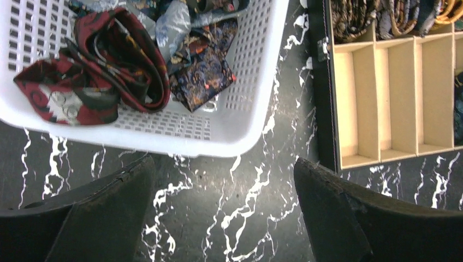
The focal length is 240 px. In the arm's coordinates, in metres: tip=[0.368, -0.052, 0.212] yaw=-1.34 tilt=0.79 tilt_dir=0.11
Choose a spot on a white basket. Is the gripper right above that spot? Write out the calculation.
White basket: at (216, 132)
Where the gripper would land: (213, 142)
Error right in the picture ≈ 0.006 m
Error up in the picture ≈ 0.007 m
Picture right, in the arm's axes = (cos(yaw), sin(yaw)) = (cos(-1.34), sin(-1.34)) = (0.229, -0.973)
Picture up, in the arm's axes = (-sin(yaw), cos(yaw)) = (0.973, 0.229)
Move = error right · picture right + error up · picture up = 0.006 · (0.229, -0.973) + 0.007 · (0.973, 0.229) = (0.008, -0.004) m
New position = tip + move = (0.368, -0.052) + (0.008, -0.004) = (0.376, -0.056) m
Distance to move = √(0.008² + (-0.004)²) = 0.009 m
Lined up (within 0.02 m)? 0.009 < 0.02, so yes
